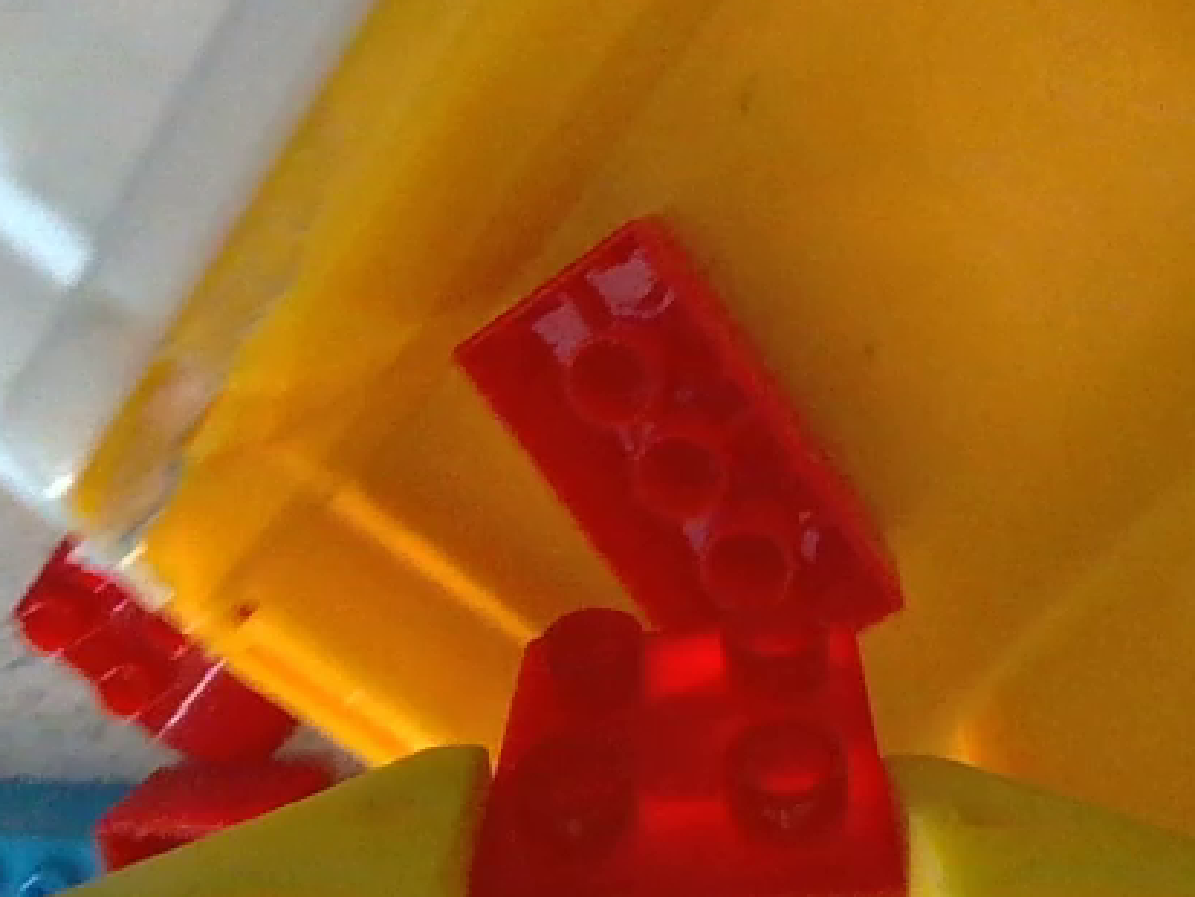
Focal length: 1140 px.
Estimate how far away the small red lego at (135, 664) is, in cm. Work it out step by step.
True size ≈ 4.6 cm
Edges: (32, 584), (254, 756)
Size in the image = √((254 - 32)² + (756 - 584)²) = 281 px
Depth = focal length × true size / size in the image = 1140 × 4.6 / 281 = 18.7 cm
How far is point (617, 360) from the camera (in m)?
0.152
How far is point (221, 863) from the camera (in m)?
0.071
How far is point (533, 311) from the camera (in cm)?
15.2
